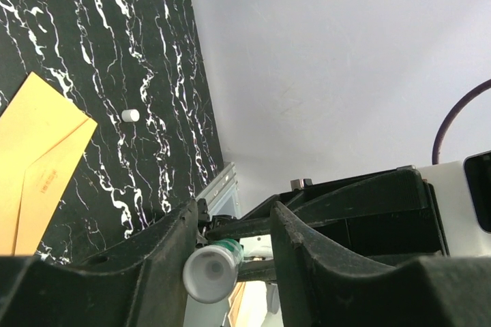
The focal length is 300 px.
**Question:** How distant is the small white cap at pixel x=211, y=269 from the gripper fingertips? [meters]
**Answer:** roughly 0.043 m

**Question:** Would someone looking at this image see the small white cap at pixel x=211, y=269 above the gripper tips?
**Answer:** no

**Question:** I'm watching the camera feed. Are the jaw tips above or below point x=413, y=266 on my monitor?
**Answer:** above

